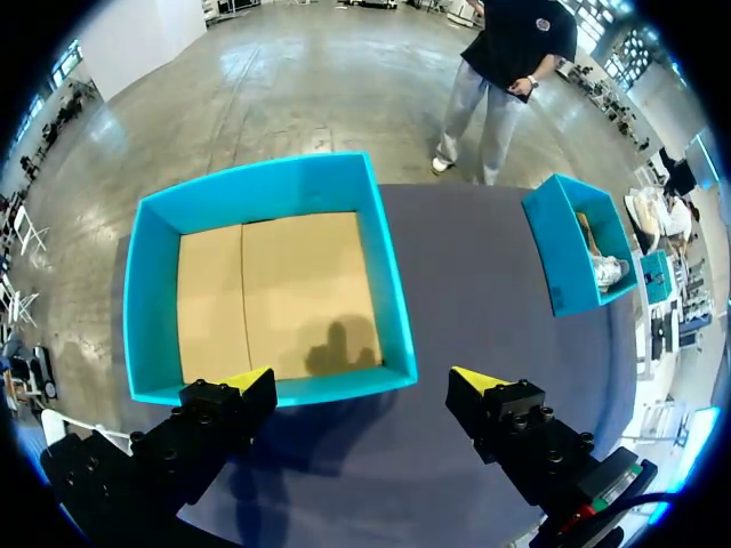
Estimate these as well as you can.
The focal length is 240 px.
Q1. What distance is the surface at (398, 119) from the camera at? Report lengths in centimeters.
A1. 158.1 centimeters.

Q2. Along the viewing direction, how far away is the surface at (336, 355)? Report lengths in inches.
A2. 14.1 inches.

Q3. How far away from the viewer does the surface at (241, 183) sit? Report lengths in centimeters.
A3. 29.7 centimeters.

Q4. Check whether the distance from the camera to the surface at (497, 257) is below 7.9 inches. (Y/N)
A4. N.

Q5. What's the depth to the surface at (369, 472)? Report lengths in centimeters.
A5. 31.4 centimeters.

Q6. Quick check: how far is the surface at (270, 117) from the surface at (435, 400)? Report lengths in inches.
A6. 79.5 inches.

